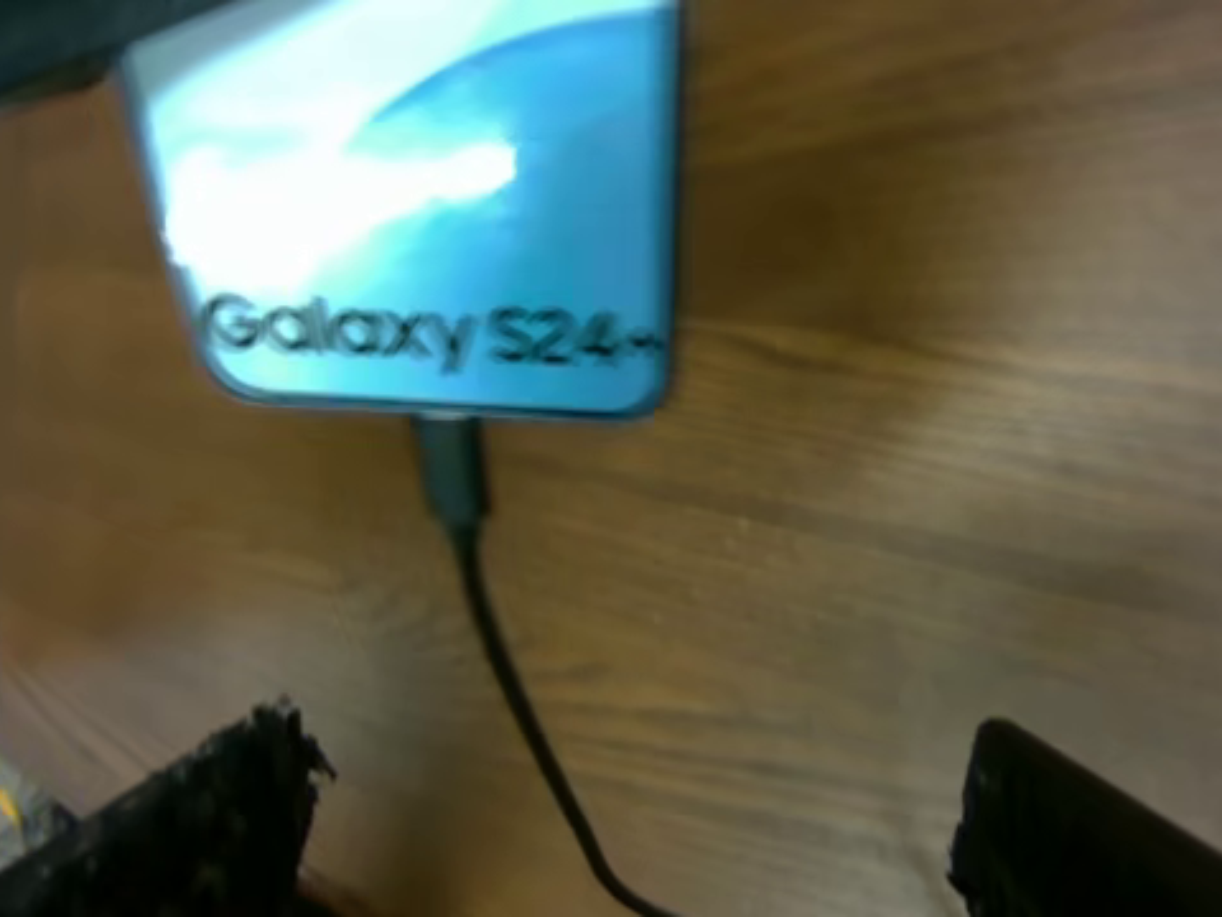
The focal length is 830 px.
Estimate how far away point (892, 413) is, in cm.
31.9
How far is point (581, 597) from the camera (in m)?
0.394
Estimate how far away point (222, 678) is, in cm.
54.4
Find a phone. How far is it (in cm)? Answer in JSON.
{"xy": [408, 151], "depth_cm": 10.6}
